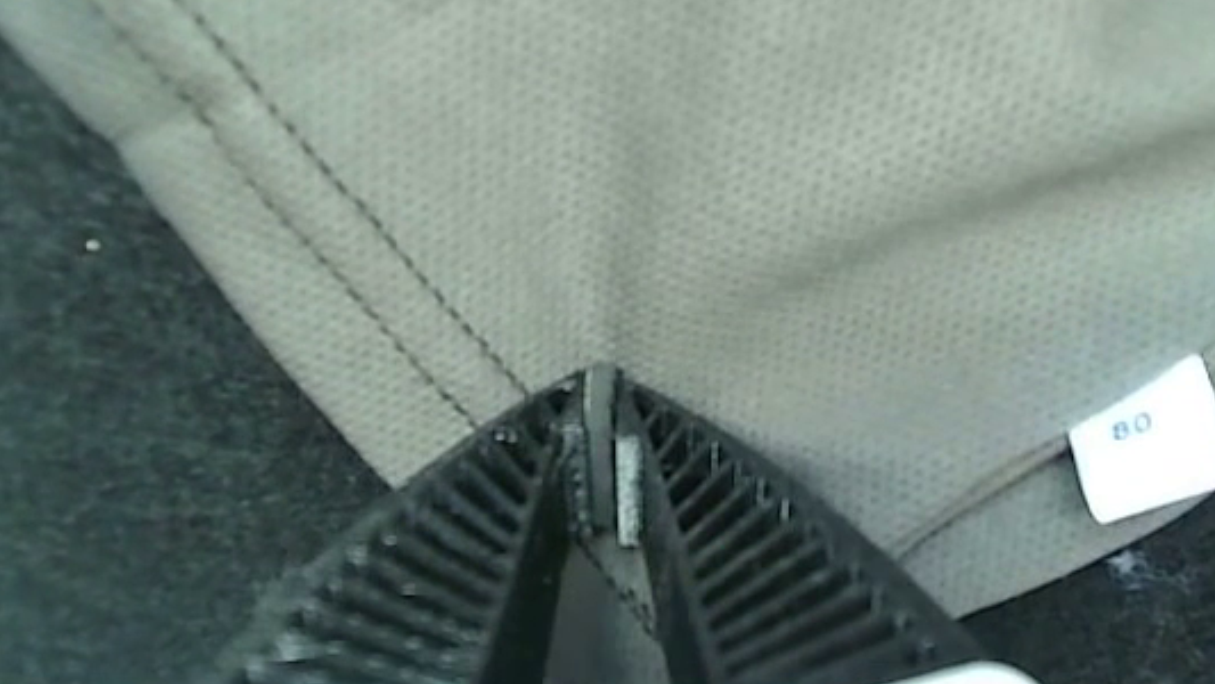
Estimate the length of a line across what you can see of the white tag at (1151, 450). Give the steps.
Physical span ≈ 1.7 cm
Edge pixels: (1134, 393), (1167, 502)
Apparent span = sqrt((1167 - 1134)^2 + (502 - 393)^2) = 114 px
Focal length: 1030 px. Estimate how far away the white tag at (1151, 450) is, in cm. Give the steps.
Depth = focal length * physical span / apparent span = 1030 * 1.7 / 114 = 15.4 cm
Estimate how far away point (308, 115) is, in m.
0.14
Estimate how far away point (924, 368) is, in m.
0.15
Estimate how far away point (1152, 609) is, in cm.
16.2
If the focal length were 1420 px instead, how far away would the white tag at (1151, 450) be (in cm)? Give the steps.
Depth = focal length * physical span / apparent span = 1420 * 1.7 / 114 = 21.2 cm
